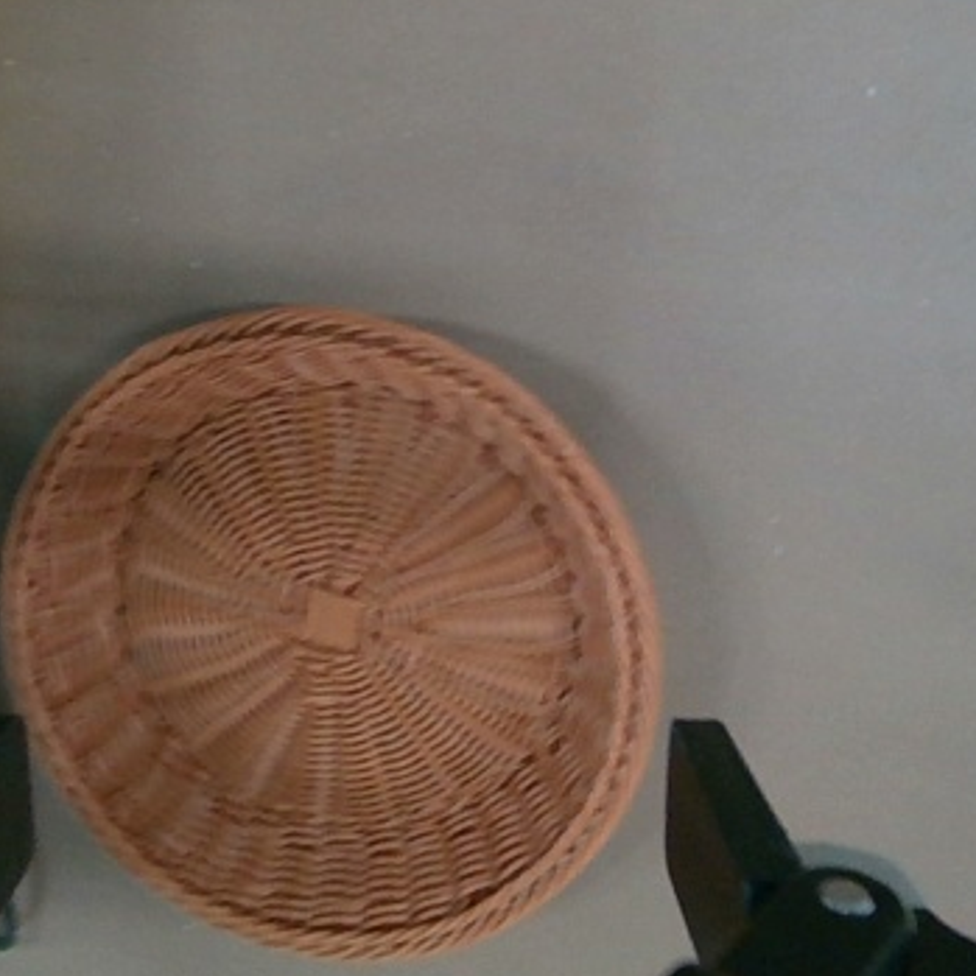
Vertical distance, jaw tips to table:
13 inches
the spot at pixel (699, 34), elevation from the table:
0 inches
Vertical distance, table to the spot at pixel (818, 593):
0 inches
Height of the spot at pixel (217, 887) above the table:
2 inches
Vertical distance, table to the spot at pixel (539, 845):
2 inches
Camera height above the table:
19 inches
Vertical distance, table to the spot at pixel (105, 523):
1 inch
